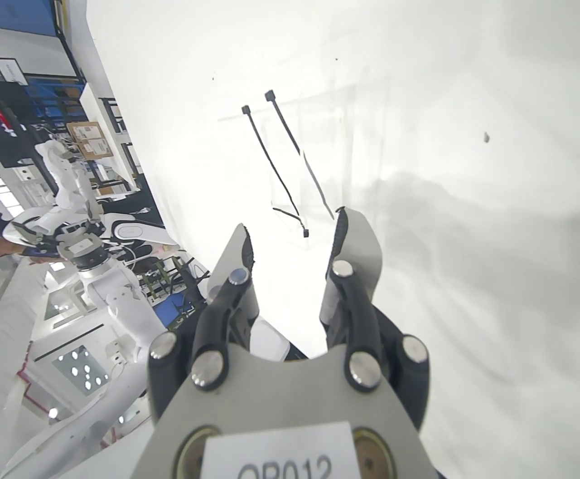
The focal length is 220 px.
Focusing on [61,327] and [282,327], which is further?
[61,327]

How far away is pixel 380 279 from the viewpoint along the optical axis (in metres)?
0.160

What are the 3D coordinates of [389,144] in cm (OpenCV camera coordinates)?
(5.6, -5.0, 12.1)

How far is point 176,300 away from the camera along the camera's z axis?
101.59 inches

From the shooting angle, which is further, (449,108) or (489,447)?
(489,447)

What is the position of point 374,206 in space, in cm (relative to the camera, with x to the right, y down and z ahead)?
(5.6, -1.5, 14.1)

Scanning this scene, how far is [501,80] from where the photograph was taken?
83 millimetres

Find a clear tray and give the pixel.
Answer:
(326, 118)

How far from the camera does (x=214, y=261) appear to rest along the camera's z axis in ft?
1.472

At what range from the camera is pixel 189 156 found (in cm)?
33.6

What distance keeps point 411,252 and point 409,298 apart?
0.123 feet

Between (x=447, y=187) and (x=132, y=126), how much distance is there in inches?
27.32

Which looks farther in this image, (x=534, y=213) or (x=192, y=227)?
(x=192, y=227)

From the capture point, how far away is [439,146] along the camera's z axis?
0.105 metres

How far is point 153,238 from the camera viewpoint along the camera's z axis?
1.747 metres

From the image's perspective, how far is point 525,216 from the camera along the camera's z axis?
0.303ft

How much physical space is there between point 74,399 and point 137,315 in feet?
19.874

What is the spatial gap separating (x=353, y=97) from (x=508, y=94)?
70 mm
